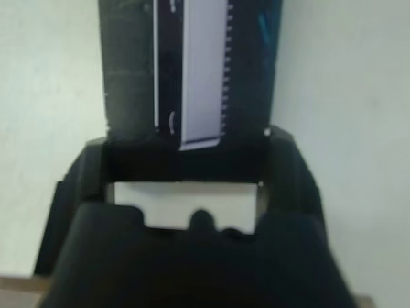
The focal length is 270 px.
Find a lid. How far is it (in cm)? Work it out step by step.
Position in the image: (196, 41)
Edges: (101, 45), (276, 45)
Apparent size = 276 - 101 = 175 px
Physical size ~ 5.7 cm
Depth = focal length * physical size / apparent size = 270 * 5.7 / 175 = 8.8 cm
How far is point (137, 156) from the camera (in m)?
0.097
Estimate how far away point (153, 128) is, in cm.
9.4
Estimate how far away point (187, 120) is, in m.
0.092
